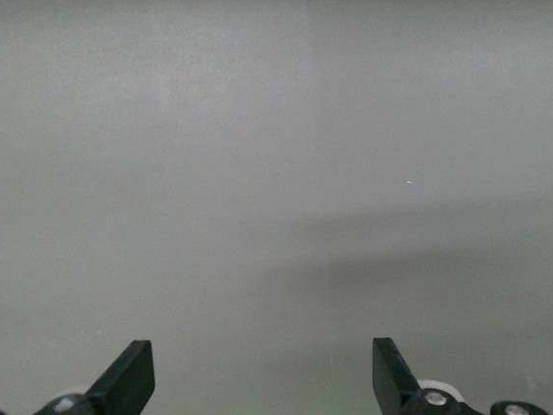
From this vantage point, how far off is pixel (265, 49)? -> 53.1 cm.
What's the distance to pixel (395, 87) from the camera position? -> 54.2 cm.
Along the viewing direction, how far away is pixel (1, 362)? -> 60.6 cm.
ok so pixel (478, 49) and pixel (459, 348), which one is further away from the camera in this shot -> Pixel (459, 348).
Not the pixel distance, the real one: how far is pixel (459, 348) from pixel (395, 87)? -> 44.1 cm.
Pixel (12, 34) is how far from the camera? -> 52.2 cm.
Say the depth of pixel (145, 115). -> 54.3 cm.
